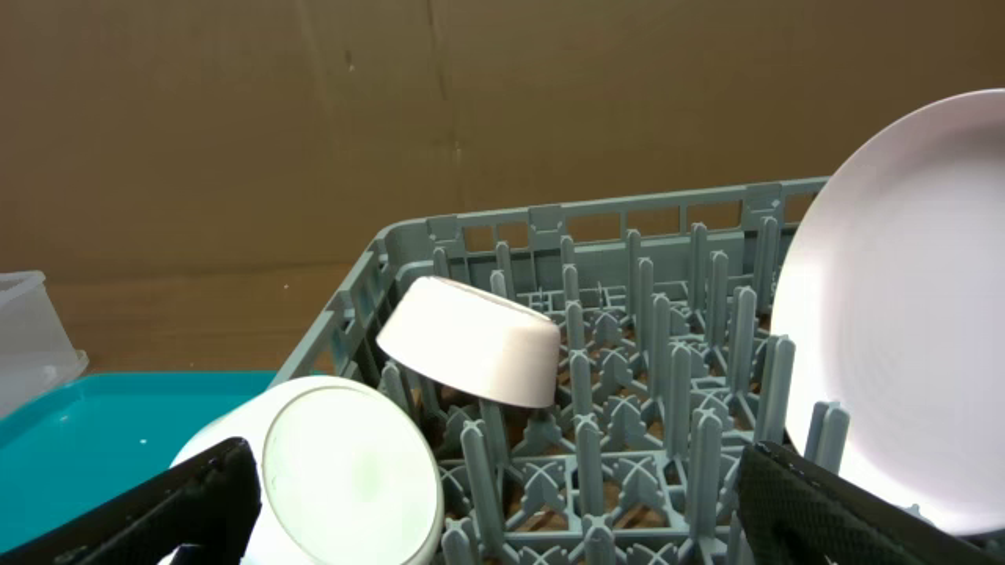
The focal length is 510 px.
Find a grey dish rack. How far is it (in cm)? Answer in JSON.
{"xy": [591, 479], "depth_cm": 24.0}
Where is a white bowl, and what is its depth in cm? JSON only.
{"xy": [459, 335], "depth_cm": 27.6}
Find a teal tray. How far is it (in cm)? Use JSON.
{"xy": [96, 437], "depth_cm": 41.3}
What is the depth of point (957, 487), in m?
0.208
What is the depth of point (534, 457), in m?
0.311
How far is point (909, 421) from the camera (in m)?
0.233
